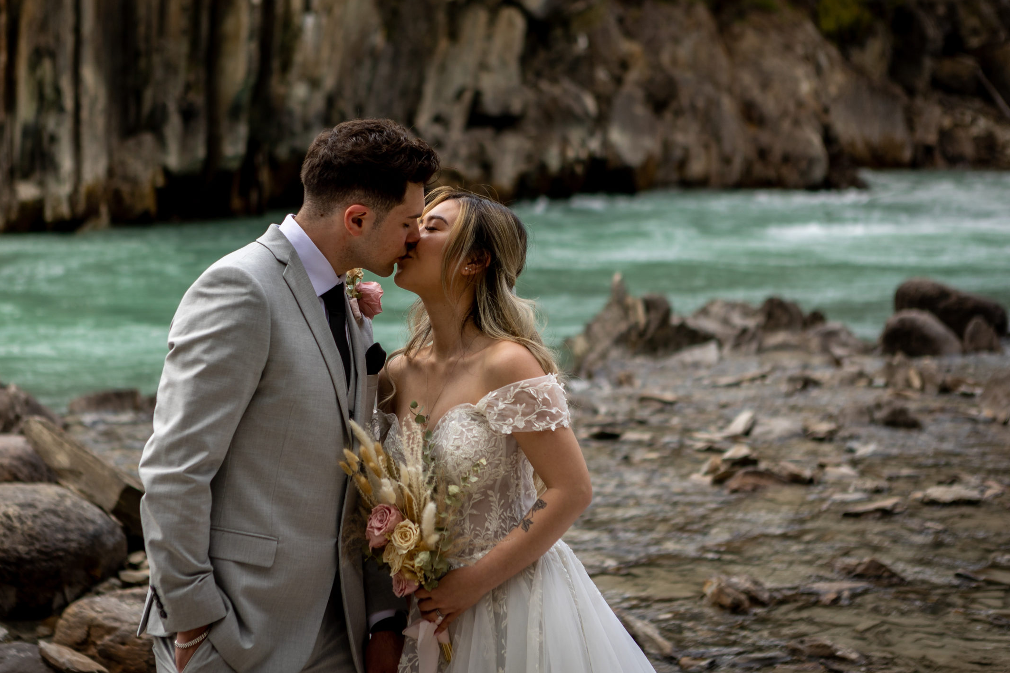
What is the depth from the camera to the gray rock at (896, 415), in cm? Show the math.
Edges: (871, 416), (919, 420)
Actual span across the line of sight ≈ 34.7 cm
Span in pixels = √((919 - 871)² + (420 - 416)²) = 48 px
Focal length ≈ 1000 px
Depth = focal length × actual span / span in pixels = 1000 × 34.7 / 48 = 722.9 cm
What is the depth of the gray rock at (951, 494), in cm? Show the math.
Edges: (920, 495), (981, 494)
Actual span across the line of sight ≈ 34.3 cm
Span in pixels = √((981 - 920)² + (495 - 494)²) = 61 px
Depth = focal length × actual span / span in pixels = 1000 × 34.3 / 61 = 562.3 cm
